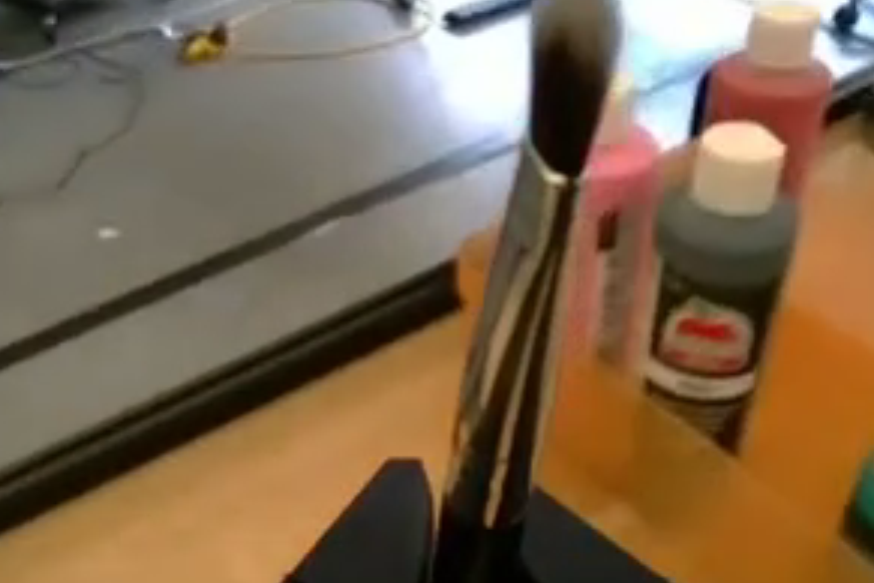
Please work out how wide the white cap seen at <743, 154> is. 28 mm
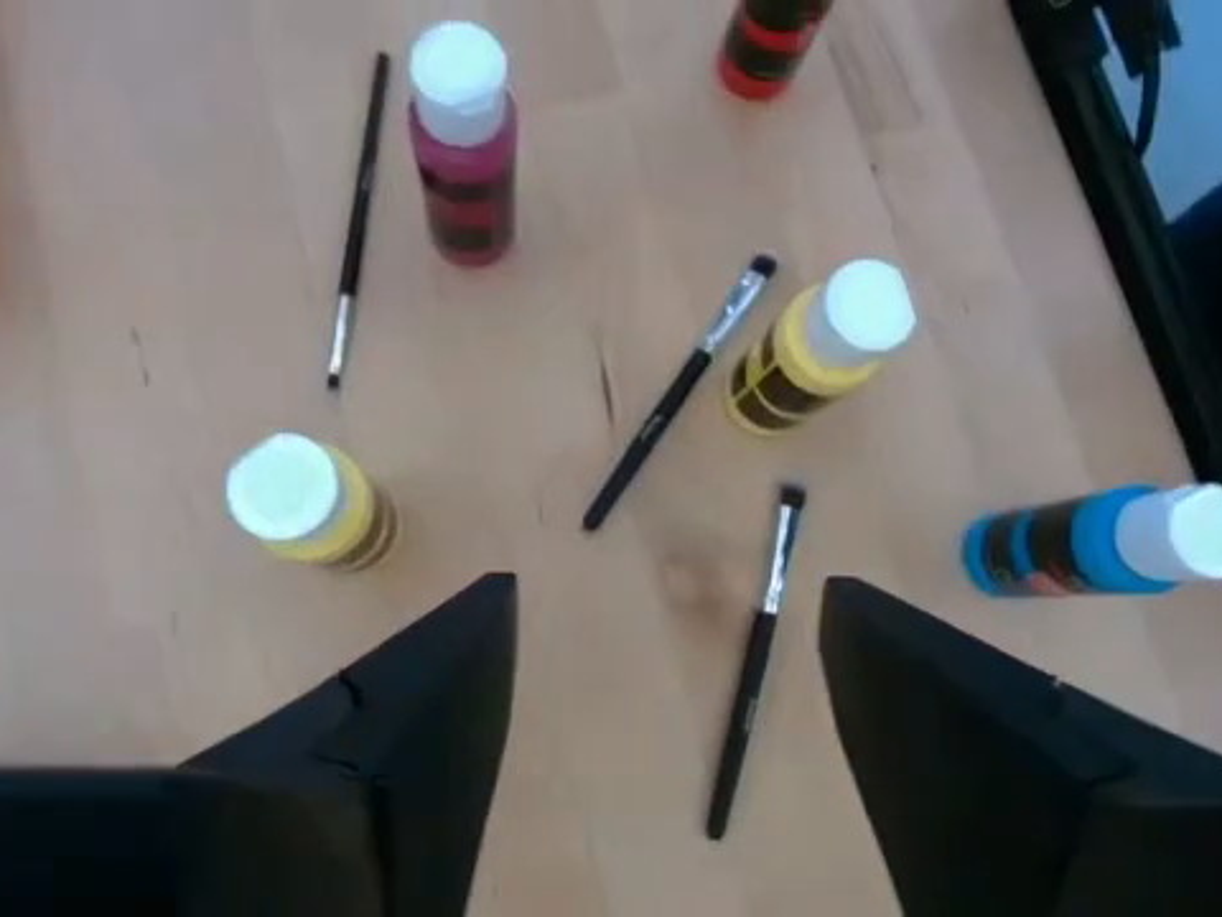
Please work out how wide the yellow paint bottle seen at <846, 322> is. 31 mm
